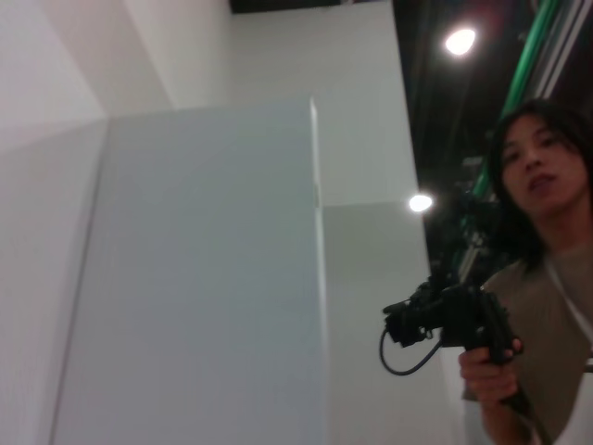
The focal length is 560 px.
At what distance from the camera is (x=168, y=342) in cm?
83.8

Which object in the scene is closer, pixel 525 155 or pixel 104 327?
pixel 104 327

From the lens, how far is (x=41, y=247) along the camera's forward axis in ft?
2.649

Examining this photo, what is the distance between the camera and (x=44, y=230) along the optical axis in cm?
82.3

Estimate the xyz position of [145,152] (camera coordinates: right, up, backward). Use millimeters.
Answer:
(-255, 129, -1002)

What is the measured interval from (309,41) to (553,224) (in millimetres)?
1795

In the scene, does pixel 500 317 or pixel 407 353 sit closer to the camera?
pixel 500 317

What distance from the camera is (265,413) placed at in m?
0.783

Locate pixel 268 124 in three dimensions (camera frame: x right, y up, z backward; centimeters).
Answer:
(-4.0, 18.0, -100.9)

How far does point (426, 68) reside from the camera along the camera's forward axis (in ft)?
13.234

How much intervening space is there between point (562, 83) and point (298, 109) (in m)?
2.450

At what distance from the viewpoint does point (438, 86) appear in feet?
13.706

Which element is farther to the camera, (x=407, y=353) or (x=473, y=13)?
(x=473, y=13)

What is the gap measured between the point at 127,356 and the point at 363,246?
1.256 m

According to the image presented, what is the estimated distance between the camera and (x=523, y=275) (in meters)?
1.071

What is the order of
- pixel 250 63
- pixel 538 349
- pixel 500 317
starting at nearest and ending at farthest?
pixel 500 317
pixel 538 349
pixel 250 63

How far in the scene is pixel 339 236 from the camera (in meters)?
2.012

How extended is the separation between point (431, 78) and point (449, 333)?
3.625m

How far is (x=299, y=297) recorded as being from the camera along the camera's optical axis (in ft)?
2.794

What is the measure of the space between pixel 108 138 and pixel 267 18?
6.045 feet

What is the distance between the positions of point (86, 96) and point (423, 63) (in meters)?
3.386

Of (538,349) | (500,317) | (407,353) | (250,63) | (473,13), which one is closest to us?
(500,317)

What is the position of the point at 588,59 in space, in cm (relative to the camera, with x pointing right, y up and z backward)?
(147.7, 82.0, -282.1)
